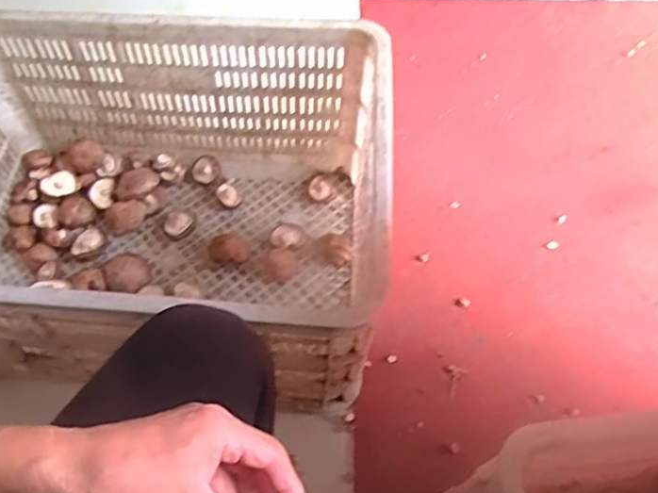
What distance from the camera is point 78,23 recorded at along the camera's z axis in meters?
0.730

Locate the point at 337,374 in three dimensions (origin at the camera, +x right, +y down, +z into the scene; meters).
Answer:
(0.007, 0.145, 0.700)

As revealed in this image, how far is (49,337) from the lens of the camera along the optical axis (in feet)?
2.173

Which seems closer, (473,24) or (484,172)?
(484,172)

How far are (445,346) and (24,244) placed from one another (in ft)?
2.106

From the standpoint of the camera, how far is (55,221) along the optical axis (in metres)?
0.888

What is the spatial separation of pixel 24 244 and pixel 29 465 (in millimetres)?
672

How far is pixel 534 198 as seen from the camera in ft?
3.218

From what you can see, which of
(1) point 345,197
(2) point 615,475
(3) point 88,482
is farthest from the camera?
(1) point 345,197

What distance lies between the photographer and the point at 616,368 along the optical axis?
837mm

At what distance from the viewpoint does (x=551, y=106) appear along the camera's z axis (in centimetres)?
108.3

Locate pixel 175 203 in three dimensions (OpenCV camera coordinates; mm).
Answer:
(-252, -71, 954)

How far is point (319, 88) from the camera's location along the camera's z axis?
0.822 metres

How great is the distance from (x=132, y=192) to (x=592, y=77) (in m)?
0.831

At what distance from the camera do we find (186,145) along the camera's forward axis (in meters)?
0.926

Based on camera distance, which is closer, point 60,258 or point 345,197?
point 60,258

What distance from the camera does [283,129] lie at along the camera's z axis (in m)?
0.896

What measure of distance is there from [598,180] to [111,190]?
2.552ft

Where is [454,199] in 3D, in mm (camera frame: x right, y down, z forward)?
(196, -76, 966)

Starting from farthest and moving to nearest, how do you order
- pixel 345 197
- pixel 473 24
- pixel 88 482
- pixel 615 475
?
pixel 473 24
pixel 345 197
pixel 615 475
pixel 88 482

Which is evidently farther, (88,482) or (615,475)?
(615,475)

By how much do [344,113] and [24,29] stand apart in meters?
0.454

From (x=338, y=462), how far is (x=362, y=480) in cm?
3.5
